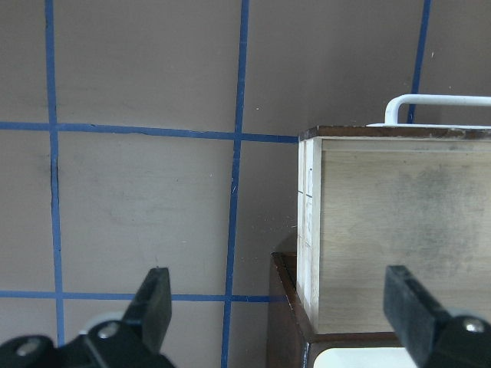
Counting only the direction the gripper points, the handle located at (406, 99) is ahead of the jaw tips by 218 millimeters.
To grasp the handle located at (406, 99), the jaws have to slide right.
For pointing at the handle located at (406, 99), the required shift in the wrist image is up.
